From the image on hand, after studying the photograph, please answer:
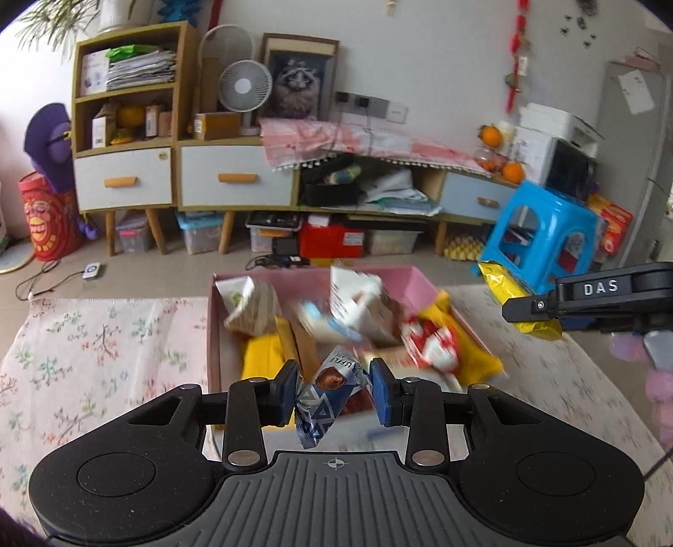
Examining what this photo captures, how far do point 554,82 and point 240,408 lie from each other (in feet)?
6.462

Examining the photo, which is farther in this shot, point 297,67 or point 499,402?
point 297,67

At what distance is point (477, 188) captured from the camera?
111.5 centimetres

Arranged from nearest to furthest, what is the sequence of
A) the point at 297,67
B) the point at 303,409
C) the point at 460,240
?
the point at 303,409 < the point at 297,67 < the point at 460,240

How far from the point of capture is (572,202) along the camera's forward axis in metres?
0.883

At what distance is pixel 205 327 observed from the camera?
0.317 m

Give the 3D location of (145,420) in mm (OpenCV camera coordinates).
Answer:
(-55, 37, 72)

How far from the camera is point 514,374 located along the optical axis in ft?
1.045

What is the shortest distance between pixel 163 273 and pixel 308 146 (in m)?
0.620

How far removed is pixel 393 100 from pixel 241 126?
0.626 m

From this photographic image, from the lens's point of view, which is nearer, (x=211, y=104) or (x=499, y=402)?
(x=499, y=402)

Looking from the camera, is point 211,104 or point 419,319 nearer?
point 419,319

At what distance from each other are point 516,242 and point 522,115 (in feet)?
2.119

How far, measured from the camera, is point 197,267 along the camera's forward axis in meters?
0.986

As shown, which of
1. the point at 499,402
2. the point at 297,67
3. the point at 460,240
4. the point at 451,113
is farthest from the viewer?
the point at 460,240

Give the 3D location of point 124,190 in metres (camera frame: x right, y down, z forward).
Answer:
(-0.682, -0.318, 0.801)

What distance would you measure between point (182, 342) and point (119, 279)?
80.0cm

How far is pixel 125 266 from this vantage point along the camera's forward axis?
913 mm

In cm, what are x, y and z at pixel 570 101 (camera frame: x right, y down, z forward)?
(135.0, -109.3, 118.6)

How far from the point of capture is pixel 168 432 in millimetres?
64

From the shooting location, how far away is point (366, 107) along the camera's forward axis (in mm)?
1090

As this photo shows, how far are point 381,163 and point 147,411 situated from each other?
1.143 meters

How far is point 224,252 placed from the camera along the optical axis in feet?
3.514
